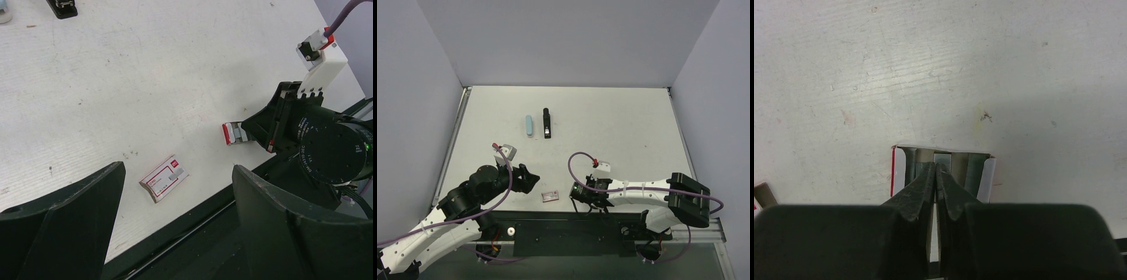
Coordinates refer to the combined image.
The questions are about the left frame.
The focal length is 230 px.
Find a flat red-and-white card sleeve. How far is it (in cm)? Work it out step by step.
Location: (164, 178)
Edge pixels: (149, 191), (180, 165)
Span in pixels = √((180 - 149)² + (191 - 165)²) = 40 px
Physical span ≈ 6.2 cm
Distance from the camera = focal length × physical span / span in pixels = 230 × 6.2 / 40 = 35.6 cm
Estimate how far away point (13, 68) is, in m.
0.304
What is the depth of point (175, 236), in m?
0.339
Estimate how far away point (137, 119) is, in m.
0.355
